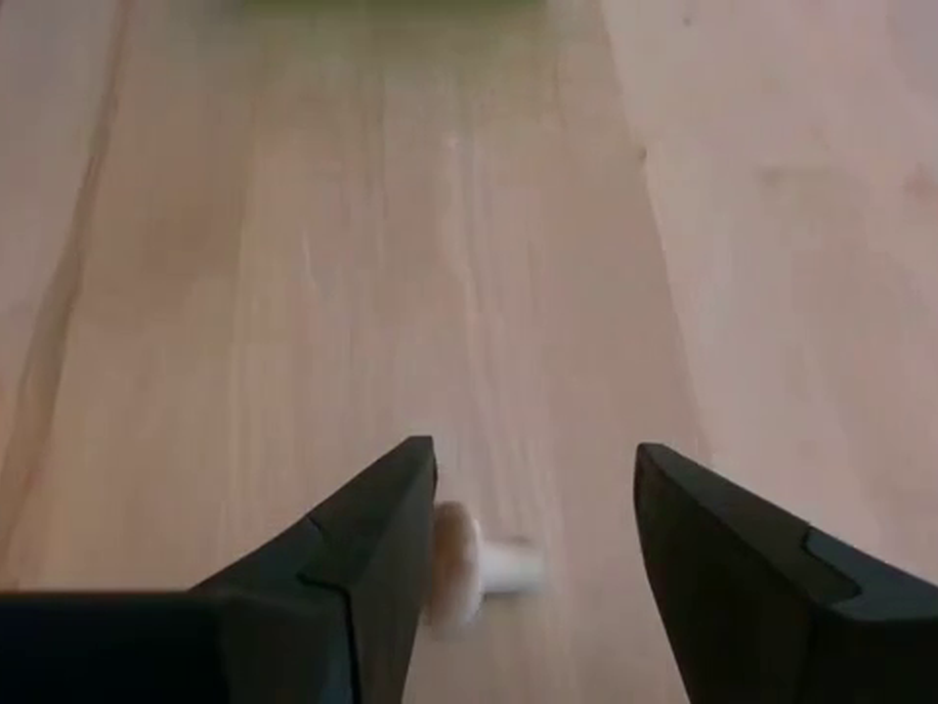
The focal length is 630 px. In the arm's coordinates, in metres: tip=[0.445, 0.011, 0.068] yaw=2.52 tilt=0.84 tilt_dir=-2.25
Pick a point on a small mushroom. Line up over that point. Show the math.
Small mushroom: pixel (481, 568)
Where the gripper would land: (507, 537)
Error right in the image ~ -0.007 m
Error up in the image ~ -0.009 m
Image right, in the arm's axes = (cos(yaw), sin(yaw)) = (cos(2.52), sin(2.52)) = (-0.813, 0.582)
Image up, in the arm's axes = (-sin(yaw), cos(yaw)) = (-0.582, -0.813)
Move = error right * image right + error up * image up = -0.007 * (-0.813, 0.582) + (-0.009) * (-0.582, -0.813) = (0.011, 0.003) m
Goal = tip + move = (0.445, 0.011) + (0.011, 0.003) = (0.456, 0.014) m
Length of the move = sqrt(0.011**2 + 0.003**2) = 0.011 m
Lined up to begin with (within 0.02 m)? 0.011 < 0.02, so yes
